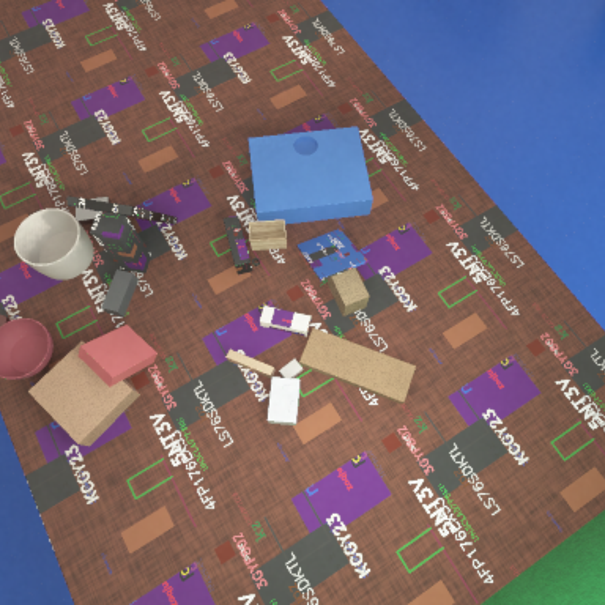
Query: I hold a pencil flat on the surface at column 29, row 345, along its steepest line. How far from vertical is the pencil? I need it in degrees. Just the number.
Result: 89
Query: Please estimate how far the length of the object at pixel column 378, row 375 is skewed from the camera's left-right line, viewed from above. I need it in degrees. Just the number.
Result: 22
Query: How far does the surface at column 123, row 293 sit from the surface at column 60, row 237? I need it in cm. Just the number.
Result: 18.9
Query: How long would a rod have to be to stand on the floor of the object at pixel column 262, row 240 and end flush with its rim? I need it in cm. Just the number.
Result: 3.5
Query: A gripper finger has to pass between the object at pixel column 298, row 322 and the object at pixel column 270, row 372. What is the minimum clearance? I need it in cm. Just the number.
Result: 6.3
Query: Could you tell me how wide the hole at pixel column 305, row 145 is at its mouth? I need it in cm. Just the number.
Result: 4.5
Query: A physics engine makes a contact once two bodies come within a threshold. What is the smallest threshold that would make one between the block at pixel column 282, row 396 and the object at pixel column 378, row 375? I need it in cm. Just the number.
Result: 2.9
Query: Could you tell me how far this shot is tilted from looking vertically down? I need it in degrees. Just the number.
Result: 21
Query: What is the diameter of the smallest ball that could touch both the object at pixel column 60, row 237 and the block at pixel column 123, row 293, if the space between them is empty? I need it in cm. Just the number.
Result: 6.3
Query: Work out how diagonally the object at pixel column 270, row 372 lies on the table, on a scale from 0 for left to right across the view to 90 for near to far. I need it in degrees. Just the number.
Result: 23
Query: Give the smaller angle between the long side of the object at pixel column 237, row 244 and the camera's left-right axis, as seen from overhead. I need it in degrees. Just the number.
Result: 74
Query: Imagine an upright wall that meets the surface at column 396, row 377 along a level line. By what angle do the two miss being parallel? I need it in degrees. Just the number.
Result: 90
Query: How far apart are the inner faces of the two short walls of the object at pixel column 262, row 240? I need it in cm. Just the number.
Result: 6.1
